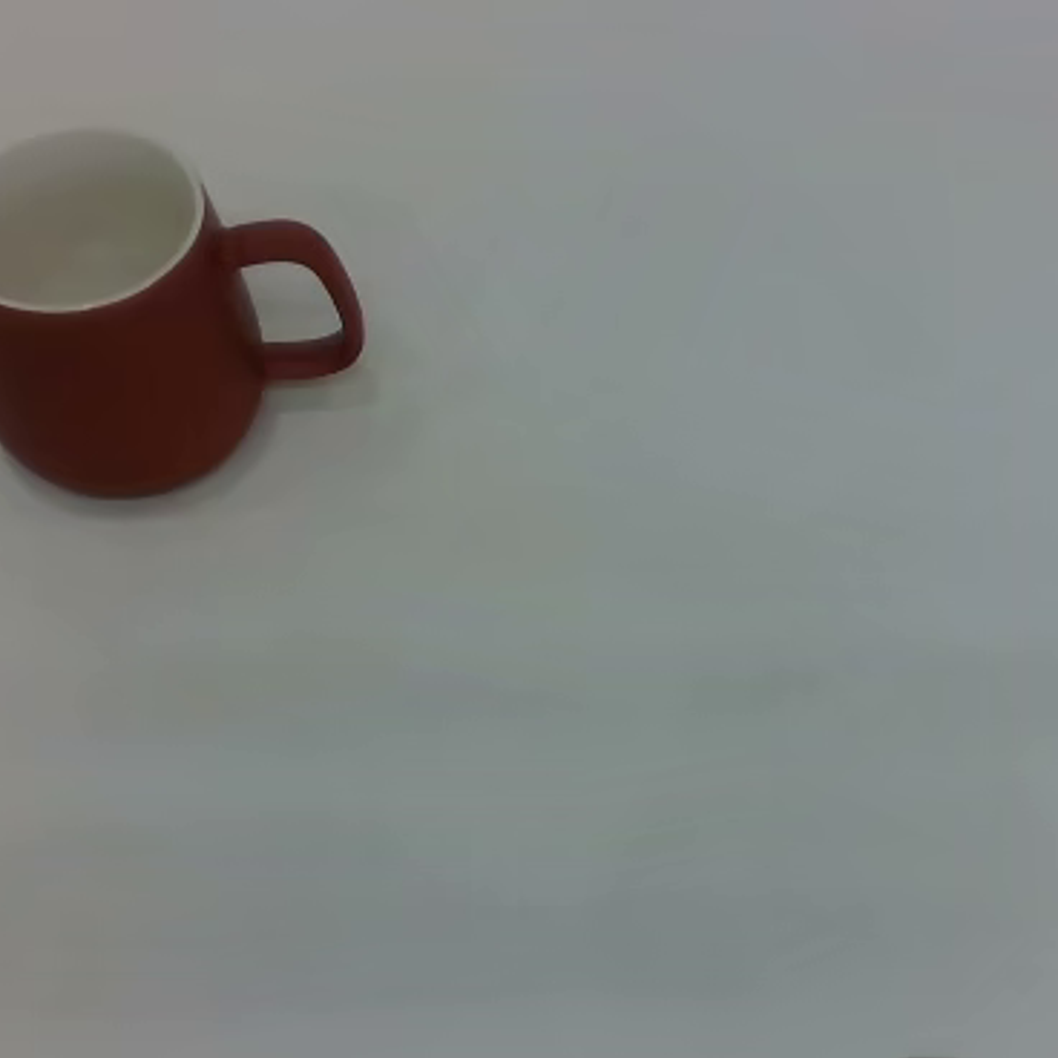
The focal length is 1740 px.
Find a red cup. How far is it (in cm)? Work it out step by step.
Location: (116, 360)
Edges: (15, 148), (240, 442)
Span in pixels = sqrt((240 - 15)^2 + (442 - 148)^2) = 370 px
True span ≈ 10.7 cm
Distance = focal length * true span / span in pixels = 1740 * 10.7 / 370 = 50.3 cm
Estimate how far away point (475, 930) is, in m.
0.470
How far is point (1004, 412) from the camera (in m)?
0.553
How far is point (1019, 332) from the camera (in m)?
0.570
